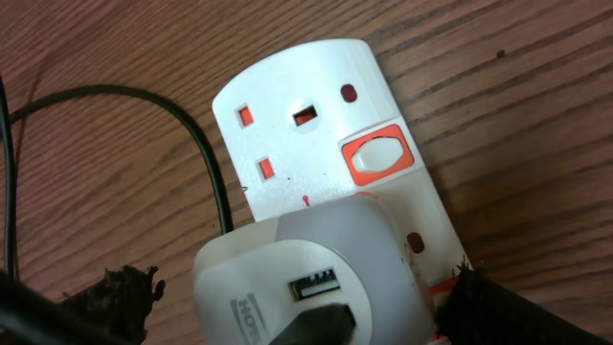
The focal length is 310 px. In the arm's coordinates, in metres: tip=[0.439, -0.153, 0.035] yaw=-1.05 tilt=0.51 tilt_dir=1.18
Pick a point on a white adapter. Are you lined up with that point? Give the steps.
White adapter: pixel (306, 268)
Going straight down, the gripper lands at: (302, 285)
Gap right in the picture ≈ 0.006 m
Gap up in the picture ≈ 0.010 m
Picture right, in the arm's axes = (cos(yaw), sin(yaw)) = (cos(-1.05), sin(-1.05)) = (0.498, -0.867)
Picture up, in the arm's axes = (-sin(yaw), cos(yaw)) = (0.867, 0.498)
Move = gap right * picture right + gap up * picture up = 0.006 * (0.498, -0.867) + 0.010 * (0.867, 0.498) = (0.012, 0.000) m
Target = tip + move = (0.439, -0.153) + (0.012, 0.000) = (0.451, -0.153) m
Distance to move = sqrt(0.012^2 + 0.000^2) = 0.012 m
Lined up (within 0.02 m)? 0.012 < 0.02, so yes
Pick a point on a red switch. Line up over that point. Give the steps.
Red switch: pixel (375, 158)
Going straight down, the gripper lands at: (302, 285)
Gap right in the picture ≈ 0.019 m
Gap up in the picture ≈ 0.039 m
Picture right, in the arm's axes = (cos(yaw), sin(yaw)) = (cos(-1.05), sin(-1.05)) = (0.498, -0.867)
Picture up, in the arm's axes = (-sin(yaw), cos(yaw)) = (0.867, 0.498)
Move = gap right * picture right + gap up * picture up = 0.019 * (0.498, -0.867) + 0.039 * (0.867, 0.498) = (0.043, 0.003) m
Target = tip + move = (0.439, -0.153) + (0.043, 0.003) = (0.482, -0.150) m
Distance to move = sqrt(0.043^2 + 0.003^2) = 0.043 m
Lined up before the move (within 0.02 m)? 0.043 >= 0.02, so no
